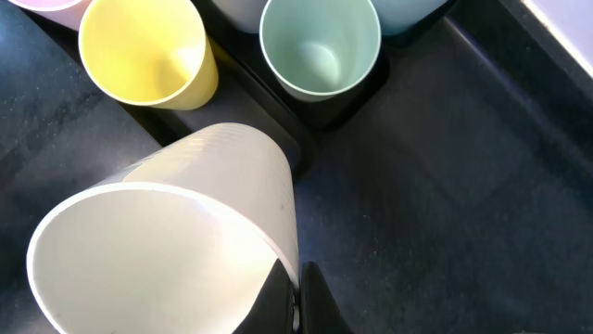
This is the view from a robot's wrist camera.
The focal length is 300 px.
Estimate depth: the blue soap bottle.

I can't tell, because I don't see any blue soap bottle.

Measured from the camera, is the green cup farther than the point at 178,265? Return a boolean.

true

